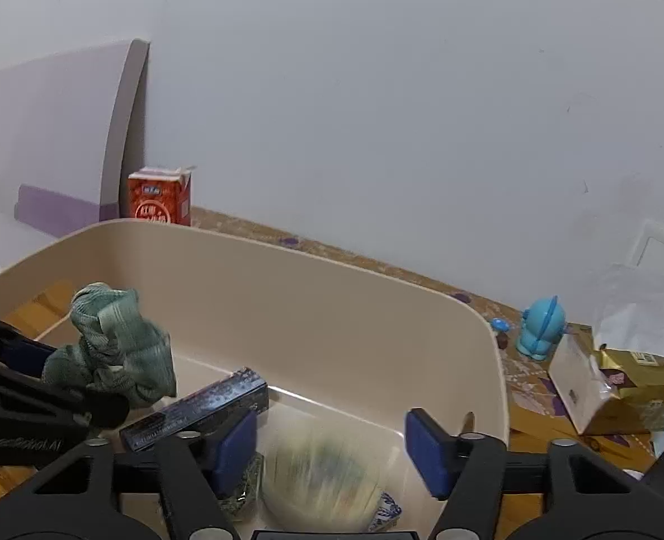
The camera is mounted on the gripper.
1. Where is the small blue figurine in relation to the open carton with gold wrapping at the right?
The blue figurine is next to the open carton, on its left.
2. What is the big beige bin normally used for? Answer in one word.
Storage
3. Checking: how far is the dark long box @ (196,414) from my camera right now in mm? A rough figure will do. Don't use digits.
two hundred forty-six millimetres
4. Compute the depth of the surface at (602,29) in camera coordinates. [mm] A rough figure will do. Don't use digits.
three hundred fifty millimetres
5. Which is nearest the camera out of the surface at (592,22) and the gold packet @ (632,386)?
the gold packet @ (632,386)
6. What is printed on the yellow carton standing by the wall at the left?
The carton is red, not yellow.
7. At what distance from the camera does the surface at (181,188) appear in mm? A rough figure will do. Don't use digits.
three hundred eighty-six millimetres
